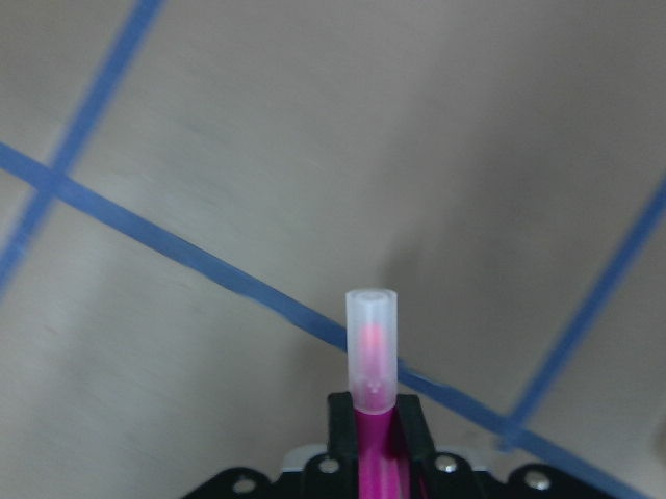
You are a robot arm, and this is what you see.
How far does the point at <493, 202> lie from the point of view of this shot? 8.5 inches
Looking at this photo, what's the depth of the point at <608, 216>? 8.7 inches
Does the point at <167, 61> sit beyond the 4.3 inches mark from the camera? (Y/N) Y
For this image, determine the depth of the point at <290, 17>. 8.0 inches
If you measured straight from the point at <290, 17> to the point at <46, 123> with a ruler, what would you get? 4.4 inches
Report the point-to-point distance between the point at <574, 264> and the point at <167, 61>. 7.9 inches
need distance the point at <608, 216> to the point at <493, 202> 2.1 inches
What's the distance from my viewpoint to the point at <574, 264>? 8.7 inches
